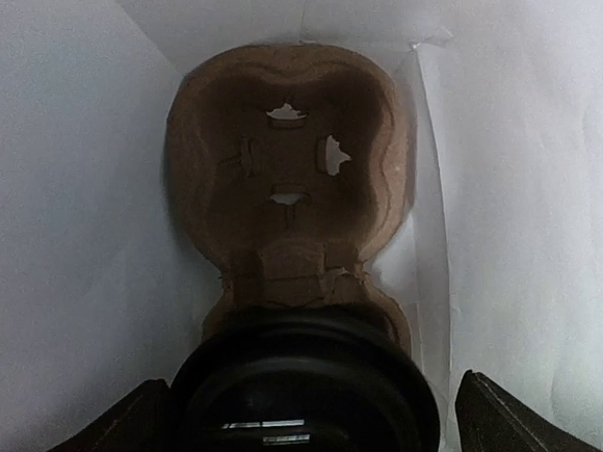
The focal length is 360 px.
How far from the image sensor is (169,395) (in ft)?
0.309

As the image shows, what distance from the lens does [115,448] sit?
0.063 m

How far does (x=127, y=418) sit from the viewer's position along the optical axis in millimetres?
71

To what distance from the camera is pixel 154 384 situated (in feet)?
0.291

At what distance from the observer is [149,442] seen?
79 mm
